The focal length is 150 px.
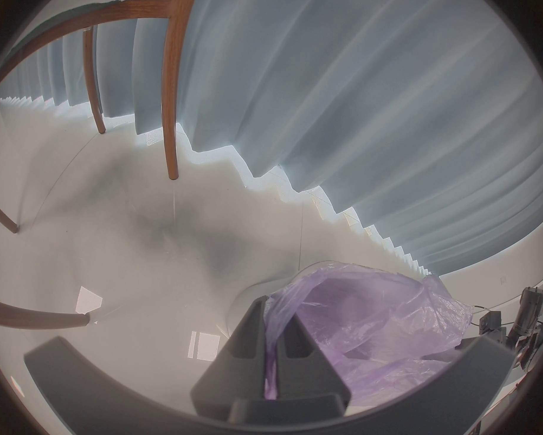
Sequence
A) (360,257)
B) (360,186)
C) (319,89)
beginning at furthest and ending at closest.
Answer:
(360,257), (360,186), (319,89)

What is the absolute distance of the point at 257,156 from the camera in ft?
1.441

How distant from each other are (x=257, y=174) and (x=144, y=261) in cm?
39.6

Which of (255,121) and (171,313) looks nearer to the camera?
(171,313)

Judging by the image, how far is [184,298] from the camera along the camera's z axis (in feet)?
0.937

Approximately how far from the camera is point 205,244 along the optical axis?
359mm

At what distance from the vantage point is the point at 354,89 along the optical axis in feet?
0.889

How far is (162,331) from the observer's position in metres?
0.231

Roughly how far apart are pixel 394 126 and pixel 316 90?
0.259 meters

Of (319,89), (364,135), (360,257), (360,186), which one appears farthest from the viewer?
(360,257)

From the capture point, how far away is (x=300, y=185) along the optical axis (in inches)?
20.67

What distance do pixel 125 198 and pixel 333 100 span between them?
1.912 feet

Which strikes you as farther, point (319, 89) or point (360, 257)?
point (360, 257)

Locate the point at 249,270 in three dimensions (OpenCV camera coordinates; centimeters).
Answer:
(-5.6, 13.7, 38.7)

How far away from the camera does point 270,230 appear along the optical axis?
46.8 centimetres

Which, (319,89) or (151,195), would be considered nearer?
(319,89)

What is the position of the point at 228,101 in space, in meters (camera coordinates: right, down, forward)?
(-0.108, -0.294, 0.324)

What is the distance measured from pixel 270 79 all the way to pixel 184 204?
0.385 metres

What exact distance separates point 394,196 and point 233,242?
0.636 meters

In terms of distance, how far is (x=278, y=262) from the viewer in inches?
17.19

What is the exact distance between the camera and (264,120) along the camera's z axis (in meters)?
0.366

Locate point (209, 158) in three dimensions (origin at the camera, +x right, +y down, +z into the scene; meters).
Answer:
(-0.201, -0.192, 0.462)

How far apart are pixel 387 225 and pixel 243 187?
2.430 ft
